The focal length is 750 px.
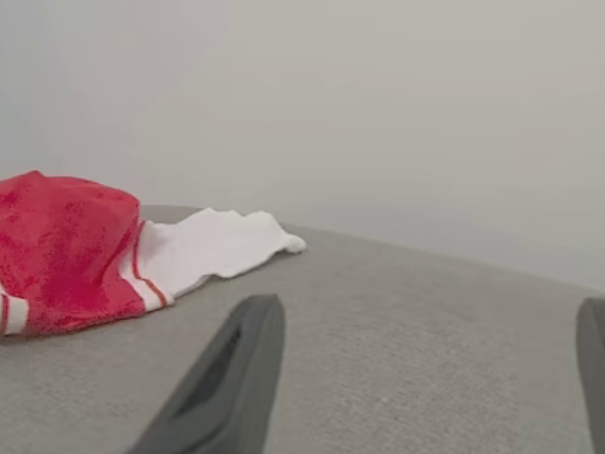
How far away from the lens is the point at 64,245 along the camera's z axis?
486 mm

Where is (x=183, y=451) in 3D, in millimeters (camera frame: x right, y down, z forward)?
(-12, 24, 82)

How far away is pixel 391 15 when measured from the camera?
27.52 inches

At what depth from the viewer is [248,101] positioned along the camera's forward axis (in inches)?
32.68

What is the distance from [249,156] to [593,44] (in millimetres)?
405

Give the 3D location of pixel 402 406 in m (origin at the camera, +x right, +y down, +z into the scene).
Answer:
(0.047, 0.085, 0.347)

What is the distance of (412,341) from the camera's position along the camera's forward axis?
0.41 meters

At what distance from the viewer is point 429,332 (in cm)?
41.3

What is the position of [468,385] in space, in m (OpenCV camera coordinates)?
(0.082, 0.078, 0.358)

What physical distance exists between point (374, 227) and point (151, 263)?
0.31 m

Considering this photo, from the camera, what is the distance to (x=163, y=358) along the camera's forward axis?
41.9cm

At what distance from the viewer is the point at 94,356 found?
0.43m

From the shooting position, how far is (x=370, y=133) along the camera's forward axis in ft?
2.48

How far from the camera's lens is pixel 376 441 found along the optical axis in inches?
12.87
